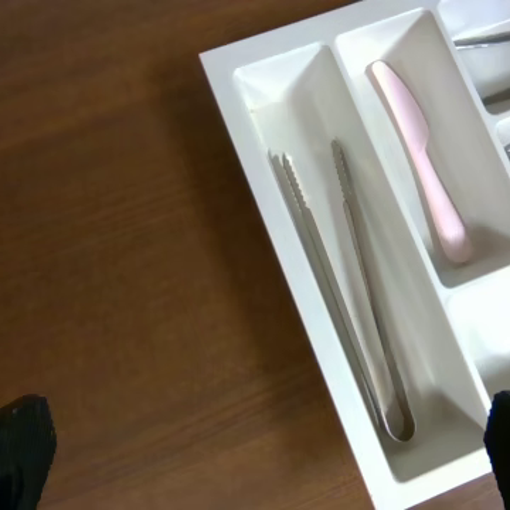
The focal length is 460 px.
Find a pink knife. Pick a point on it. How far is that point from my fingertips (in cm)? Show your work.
Where the fingertips would meet: pixel (268, 418), depth ~ 9.5 cm
Pink knife: pixel (408, 119), depth ~ 37.0 cm
Forward = object depth - fingertip depth = 37.0 - 9.5 = 27.5 cm
Right of the fingertips ~ 11.0 cm
Down from the fingertips ~ -14.4 cm
Straight-line distance = sqrt(forward**2 + right**2 + down**2) = sqrt(27.5**2 + 11.0**2 + (-14.4)**2) = 32.9 cm
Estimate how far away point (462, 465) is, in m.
0.29
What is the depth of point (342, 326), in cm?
34.6
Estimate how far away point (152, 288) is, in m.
0.35
